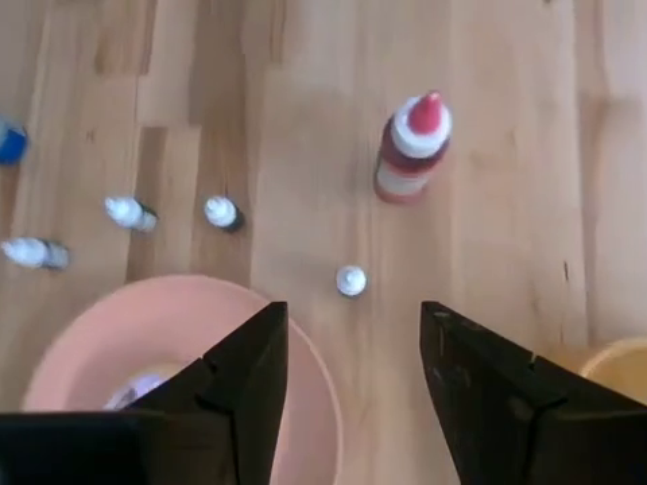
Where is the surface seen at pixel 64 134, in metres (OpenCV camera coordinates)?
(-0.190, -0.080, 0.316)

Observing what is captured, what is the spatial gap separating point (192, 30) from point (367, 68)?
135 mm

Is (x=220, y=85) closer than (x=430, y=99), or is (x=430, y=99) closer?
(x=430, y=99)

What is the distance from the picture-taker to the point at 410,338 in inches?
11.20

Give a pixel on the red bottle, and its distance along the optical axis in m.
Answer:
(409, 146), 0.213 m

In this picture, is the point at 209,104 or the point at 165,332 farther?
the point at 209,104

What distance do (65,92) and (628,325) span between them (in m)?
0.42

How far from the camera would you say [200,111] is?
1.035 ft

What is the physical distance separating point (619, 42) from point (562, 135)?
84mm

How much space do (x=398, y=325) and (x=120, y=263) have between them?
19.3 cm

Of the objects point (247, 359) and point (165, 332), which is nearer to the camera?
point (247, 359)

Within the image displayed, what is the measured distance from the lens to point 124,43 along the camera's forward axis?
32.6 centimetres

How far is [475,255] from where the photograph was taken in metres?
0.29

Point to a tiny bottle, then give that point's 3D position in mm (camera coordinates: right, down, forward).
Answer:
(349, 280), at (15, 22, 250)

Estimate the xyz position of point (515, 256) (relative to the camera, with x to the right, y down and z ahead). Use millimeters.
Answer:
(127, 9, 292)

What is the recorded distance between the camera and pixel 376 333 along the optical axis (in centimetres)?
28.6

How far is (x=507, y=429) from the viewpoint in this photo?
2.62 inches

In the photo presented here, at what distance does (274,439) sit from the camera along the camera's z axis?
0.289ft

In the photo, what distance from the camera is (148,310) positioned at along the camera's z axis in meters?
0.28
